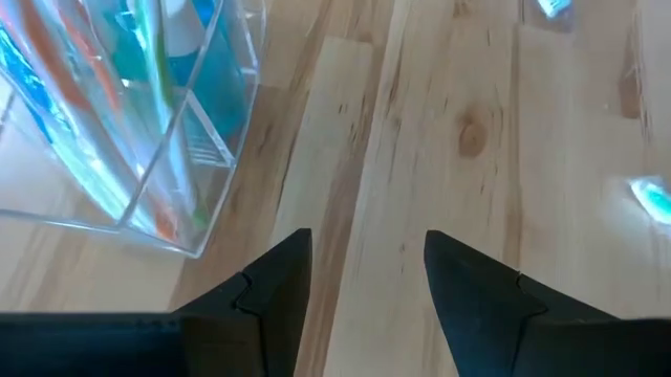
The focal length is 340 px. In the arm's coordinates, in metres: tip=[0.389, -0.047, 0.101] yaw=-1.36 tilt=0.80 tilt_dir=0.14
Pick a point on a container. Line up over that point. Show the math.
Container: at (137, 136)
Spot straight below the gripper: (347, 293)
Error right in the image: about -0.089 m
Error up in the image: about 0.048 m
Image right, in the arm's axes = (cos(yaw), sin(yaw)) = (cos(-1.36), sin(-1.36)) = (0.209, -0.978)
Image up, in the arm's axes = (-sin(yaw), cos(yaw)) = (0.978, 0.209)
Move = error right * image right + error up * image up = -0.089 * (0.209, -0.978) + 0.048 * (0.978, 0.209) = (0.028, 0.097) m
Target = tip + move = (0.389, -0.047) + (0.028, 0.097) = (0.417, 0.050) m
Distance to move = sqrt(0.028^2 + 0.097^2) = 0.101 m
Lined up already (within 0.02 m)? 0.101 >= 0.02, so no
